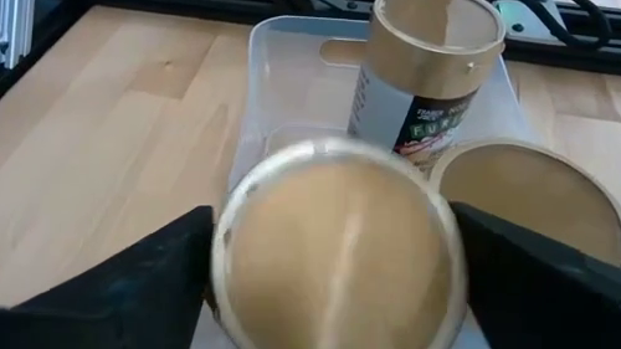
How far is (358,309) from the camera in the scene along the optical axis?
91mm

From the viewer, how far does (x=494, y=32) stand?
191 mm

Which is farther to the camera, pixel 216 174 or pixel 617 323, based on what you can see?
pixel 216 174

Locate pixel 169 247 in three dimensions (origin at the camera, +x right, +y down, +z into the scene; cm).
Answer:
(-2.8, 1.5, 8.0)

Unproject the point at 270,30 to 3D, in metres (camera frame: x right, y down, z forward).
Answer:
(-0.034, -0.120, 0.333)

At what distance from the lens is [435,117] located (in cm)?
20.1

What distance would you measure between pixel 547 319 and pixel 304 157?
2.28 inches

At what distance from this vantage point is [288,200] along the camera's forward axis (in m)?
0.096

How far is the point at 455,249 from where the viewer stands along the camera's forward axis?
95mm

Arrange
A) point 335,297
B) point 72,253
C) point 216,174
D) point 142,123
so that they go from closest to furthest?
point 335,297 → point 72,253 → point 216,174 → point 142,123

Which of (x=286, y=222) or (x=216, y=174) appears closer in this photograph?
(x=286, y=222)

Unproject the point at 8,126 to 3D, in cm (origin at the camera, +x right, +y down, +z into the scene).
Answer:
(-22.3, -3.5, 28.3)

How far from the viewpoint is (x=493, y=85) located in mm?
335

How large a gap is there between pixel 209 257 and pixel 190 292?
1.2cm

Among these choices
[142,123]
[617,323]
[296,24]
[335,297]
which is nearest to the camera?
[617,323]

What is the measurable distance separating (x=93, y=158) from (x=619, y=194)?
0.350 meters

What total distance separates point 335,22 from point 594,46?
20.3 centimetres

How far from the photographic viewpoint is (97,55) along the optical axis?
0.338 m

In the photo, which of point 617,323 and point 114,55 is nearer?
point 617,323

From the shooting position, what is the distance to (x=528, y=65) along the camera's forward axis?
35.5cm

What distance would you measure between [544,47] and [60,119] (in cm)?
39.1

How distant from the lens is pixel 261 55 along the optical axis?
33.3 cm

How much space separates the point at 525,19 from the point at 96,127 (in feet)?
1.172
